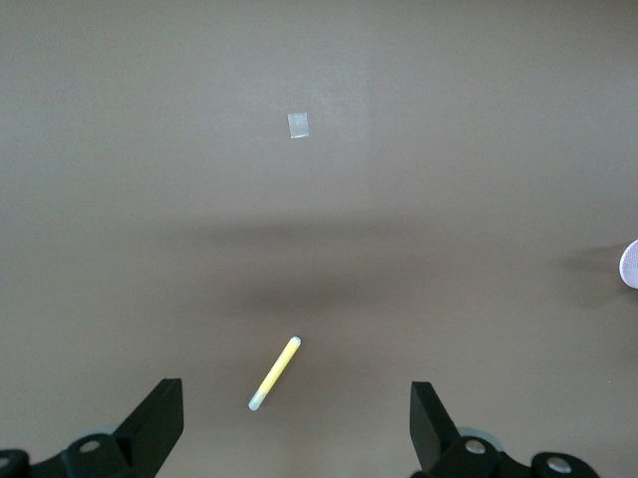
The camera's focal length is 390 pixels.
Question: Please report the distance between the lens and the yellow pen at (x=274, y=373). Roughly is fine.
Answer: 57 centimeters

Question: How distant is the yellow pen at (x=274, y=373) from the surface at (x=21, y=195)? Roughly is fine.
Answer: 42 centimeters

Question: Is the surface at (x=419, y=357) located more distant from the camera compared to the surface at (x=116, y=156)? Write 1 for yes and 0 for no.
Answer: 1

